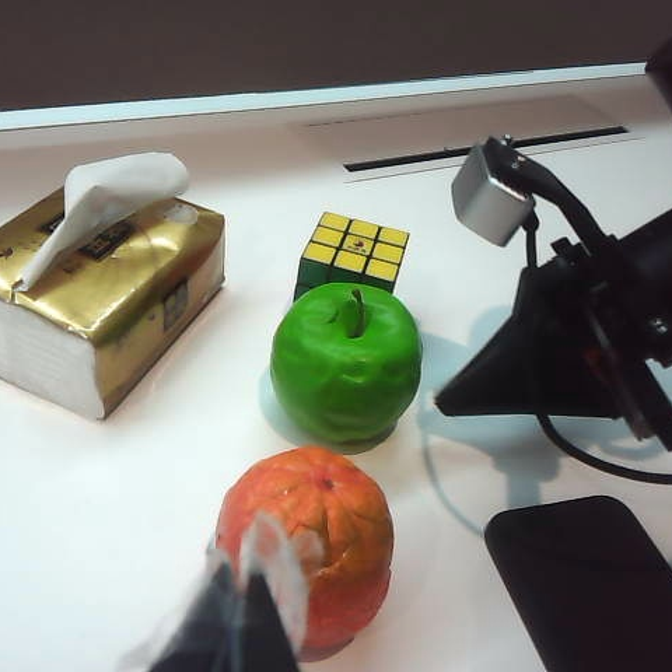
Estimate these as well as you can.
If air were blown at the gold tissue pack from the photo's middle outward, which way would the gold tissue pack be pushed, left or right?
left
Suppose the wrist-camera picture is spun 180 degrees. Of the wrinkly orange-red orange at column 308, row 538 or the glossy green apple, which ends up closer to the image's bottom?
the glossy green apple
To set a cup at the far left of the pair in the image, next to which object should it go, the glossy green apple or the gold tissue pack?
the gold tissue pack
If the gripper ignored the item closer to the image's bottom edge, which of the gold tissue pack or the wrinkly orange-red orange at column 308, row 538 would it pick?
the gold tissue pack
